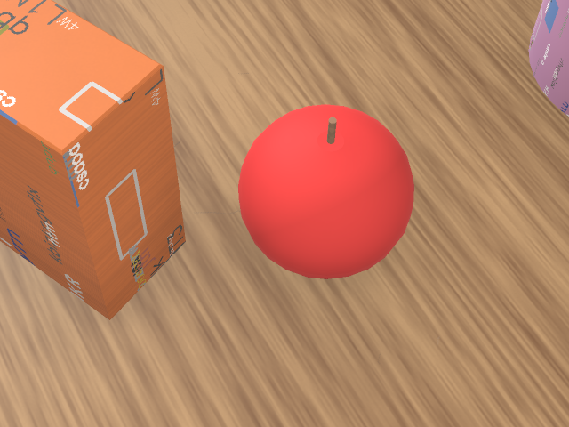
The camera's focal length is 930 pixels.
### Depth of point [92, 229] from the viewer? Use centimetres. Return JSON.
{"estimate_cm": 27.7}

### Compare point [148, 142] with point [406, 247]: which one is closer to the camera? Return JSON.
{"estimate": "point [148, 142]"}

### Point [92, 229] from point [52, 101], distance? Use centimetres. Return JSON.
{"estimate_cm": 4.3}

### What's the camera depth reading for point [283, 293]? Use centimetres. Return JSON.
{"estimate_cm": 32.9}

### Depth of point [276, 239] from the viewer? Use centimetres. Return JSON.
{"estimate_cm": 30.1}

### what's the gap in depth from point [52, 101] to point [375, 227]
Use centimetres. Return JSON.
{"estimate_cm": 4.3}

